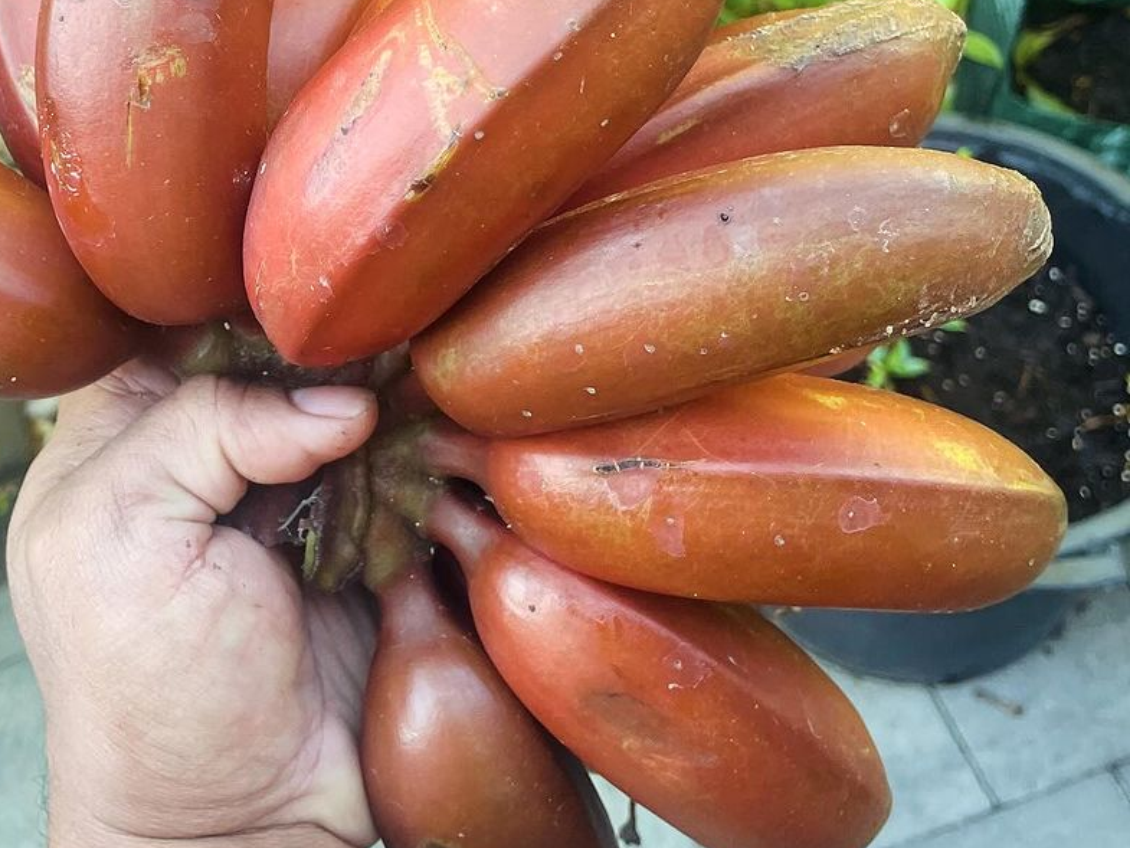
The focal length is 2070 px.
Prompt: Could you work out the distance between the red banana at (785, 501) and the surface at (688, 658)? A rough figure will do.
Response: Approximately 43 mm.

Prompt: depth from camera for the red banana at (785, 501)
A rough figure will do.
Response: It's roughly 419 mm from the lens.

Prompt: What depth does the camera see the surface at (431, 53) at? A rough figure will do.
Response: It's 401 mm away.

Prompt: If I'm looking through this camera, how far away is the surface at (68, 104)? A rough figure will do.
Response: Roughly 421 mm from the viewpoint.

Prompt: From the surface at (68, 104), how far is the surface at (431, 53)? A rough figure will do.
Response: Best guess: 76 mm.

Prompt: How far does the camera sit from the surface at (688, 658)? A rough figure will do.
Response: About 438 mm.

